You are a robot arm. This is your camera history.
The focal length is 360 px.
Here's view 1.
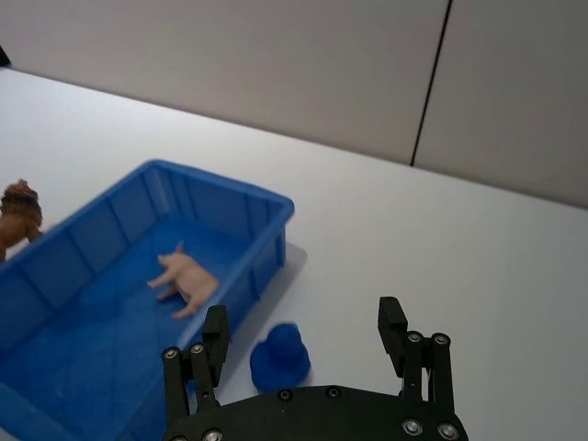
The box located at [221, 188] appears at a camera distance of 36.0 centimetres.
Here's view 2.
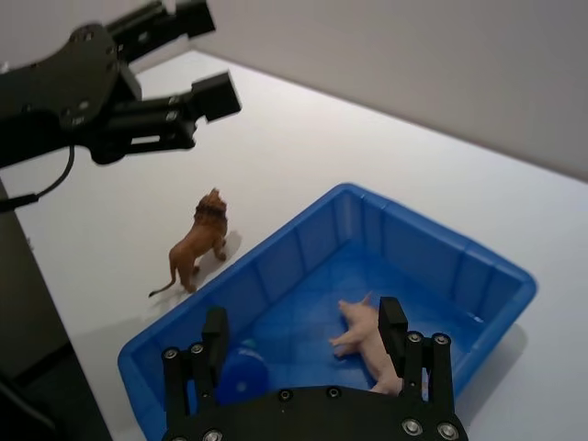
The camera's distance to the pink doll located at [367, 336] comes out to 27.3 centimetres.
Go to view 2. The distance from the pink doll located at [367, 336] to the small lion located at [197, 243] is 18.3 centimetres.
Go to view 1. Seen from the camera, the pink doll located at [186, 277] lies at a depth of 32.3 centimetres.
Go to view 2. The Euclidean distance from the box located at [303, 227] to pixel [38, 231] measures 39.1 centimetres.
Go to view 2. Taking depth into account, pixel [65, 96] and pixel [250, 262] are 17.3 centimetres apart.
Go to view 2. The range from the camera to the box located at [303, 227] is 32.1 centimetres.
